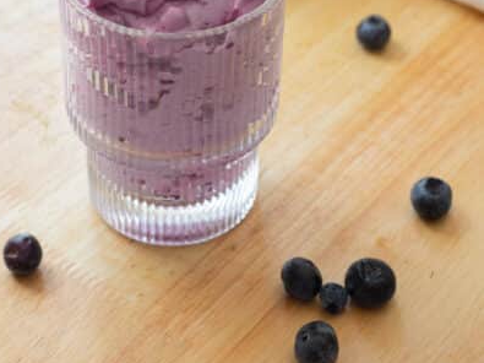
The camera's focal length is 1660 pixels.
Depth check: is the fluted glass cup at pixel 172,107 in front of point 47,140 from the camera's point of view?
yes
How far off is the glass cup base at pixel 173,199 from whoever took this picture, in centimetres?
~61.4 centimetres
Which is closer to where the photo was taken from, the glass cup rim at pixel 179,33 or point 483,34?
the glass cup rim at pixel 179,33
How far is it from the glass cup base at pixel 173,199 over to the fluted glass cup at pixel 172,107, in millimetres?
~55 millimetres
